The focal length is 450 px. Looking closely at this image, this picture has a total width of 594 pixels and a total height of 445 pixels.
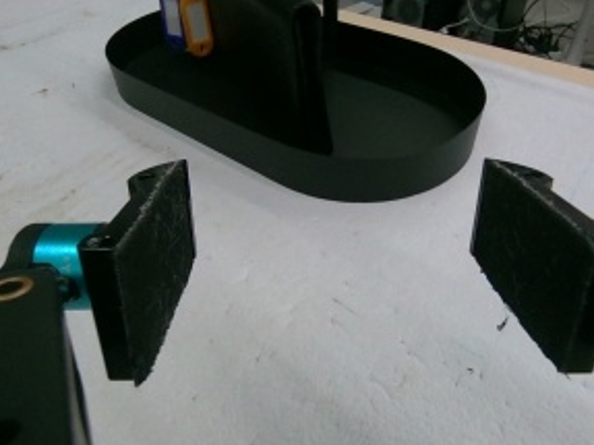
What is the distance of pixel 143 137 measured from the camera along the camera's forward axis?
0.301 m

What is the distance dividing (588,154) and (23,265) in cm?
29.7

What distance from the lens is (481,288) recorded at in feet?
0.662

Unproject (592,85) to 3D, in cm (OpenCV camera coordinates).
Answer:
(22.0, -10.2, 32.9)

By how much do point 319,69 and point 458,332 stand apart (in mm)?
144

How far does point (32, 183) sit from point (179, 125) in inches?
3.77

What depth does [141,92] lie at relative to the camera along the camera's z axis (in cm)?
30.8

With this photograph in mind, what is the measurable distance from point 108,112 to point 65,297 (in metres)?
0.281

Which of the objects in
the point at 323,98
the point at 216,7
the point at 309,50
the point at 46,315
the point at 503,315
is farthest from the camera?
the point at 216,7

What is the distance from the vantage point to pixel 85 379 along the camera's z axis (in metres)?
0.179

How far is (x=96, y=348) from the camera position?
18.9 centimetres

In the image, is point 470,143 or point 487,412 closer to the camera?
point 487,412

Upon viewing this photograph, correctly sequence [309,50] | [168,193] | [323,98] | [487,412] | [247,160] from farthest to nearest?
[247,160] > [323,98] > [309,50] > [487,412] > [168,193]

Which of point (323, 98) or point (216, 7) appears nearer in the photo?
point (323, 98)

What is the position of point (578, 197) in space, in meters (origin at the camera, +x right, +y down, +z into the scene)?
(0.152, -0.014, 0.241)

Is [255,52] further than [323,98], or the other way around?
[255,52]

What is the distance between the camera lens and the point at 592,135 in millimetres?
282

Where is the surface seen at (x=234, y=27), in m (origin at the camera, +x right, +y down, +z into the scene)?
(-0.040, -0.126, 0.289)

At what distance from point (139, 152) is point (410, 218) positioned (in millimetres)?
175

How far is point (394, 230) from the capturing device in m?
0.230

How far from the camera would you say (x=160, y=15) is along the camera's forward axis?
390 mm

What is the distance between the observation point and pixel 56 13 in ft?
1.608

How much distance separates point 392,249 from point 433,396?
74 millimetres
